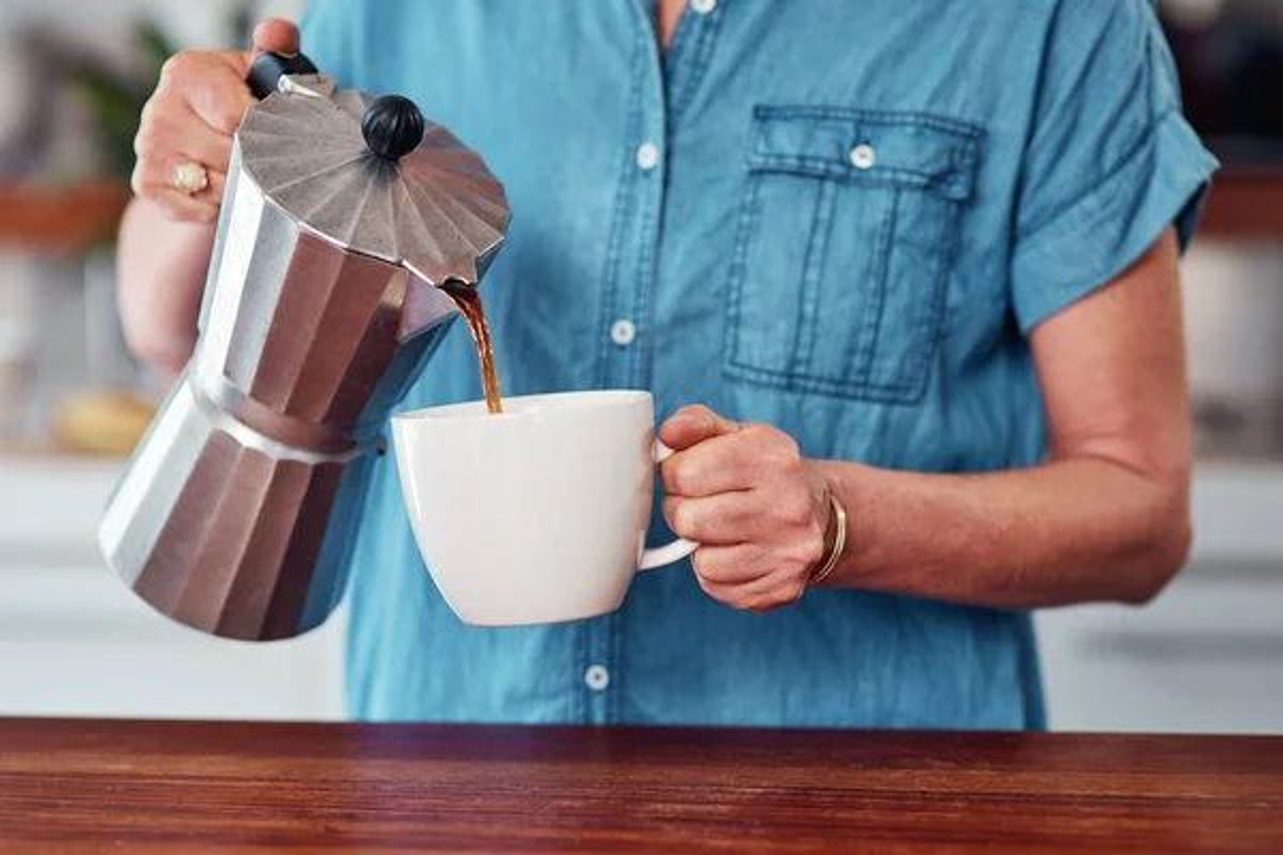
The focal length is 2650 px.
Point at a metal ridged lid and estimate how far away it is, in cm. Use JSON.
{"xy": [375, 187], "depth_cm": 95.0}
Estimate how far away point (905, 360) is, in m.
1.166
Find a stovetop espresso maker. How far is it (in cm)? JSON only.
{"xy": [300, 353], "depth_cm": 96.8}
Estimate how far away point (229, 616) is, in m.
1.033
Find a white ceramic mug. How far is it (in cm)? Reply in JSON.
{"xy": [533, 503], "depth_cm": 94.1}
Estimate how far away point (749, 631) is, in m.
1.185
